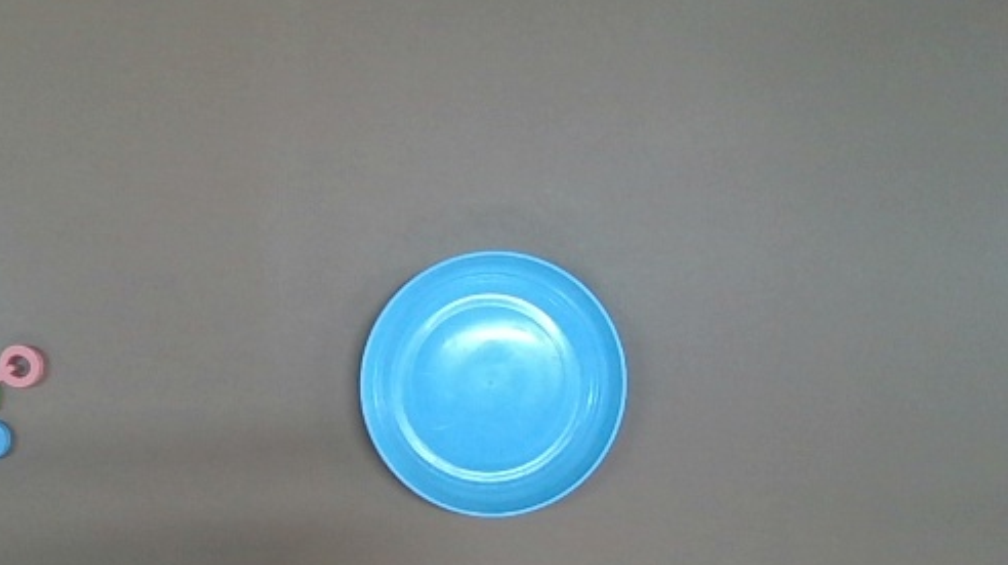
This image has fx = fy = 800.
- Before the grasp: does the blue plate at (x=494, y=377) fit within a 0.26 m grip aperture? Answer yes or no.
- yes
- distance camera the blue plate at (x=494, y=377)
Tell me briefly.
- Looking through the camera, the blue plate at (x=494, y=377) is about 0.611 m away.
